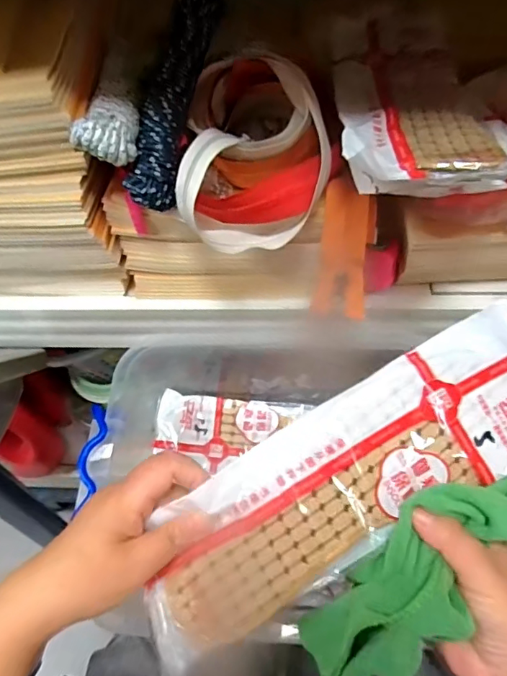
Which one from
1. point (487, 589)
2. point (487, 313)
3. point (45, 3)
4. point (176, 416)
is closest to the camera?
point (487, 589)

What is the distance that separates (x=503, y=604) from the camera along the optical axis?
11.99 inches

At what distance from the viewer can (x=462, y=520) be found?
320 millimetres

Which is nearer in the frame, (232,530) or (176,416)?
(232,530)

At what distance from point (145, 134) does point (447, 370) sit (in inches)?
10.35

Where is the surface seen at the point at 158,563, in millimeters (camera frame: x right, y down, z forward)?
(-59, 139, 318)

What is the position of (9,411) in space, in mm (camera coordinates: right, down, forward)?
(-216, 65, 454)

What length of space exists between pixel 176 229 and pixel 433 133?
0.204m

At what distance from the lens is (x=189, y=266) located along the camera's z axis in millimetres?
445

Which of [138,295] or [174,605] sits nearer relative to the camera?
[174,605]

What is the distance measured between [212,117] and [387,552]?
32.7cm

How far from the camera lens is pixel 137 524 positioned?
1.058ft

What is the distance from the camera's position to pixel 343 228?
377 mm

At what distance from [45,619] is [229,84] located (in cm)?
37.3

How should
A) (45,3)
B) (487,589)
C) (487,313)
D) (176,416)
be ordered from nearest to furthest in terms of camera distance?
(487,589) → (487,313) → (45,3) → (176,416)

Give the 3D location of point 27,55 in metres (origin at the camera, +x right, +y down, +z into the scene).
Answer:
(-0.152, -0.190, 0.346)

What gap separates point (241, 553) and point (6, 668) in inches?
5.70

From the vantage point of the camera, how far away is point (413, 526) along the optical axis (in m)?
0.325

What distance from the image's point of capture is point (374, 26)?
47.7 centimetres

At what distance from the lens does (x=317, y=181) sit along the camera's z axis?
0.356 metres

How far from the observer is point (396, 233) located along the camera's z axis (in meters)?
0.423

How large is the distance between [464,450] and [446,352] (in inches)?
2.55

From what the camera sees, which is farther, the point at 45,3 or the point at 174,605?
the point at 45,3
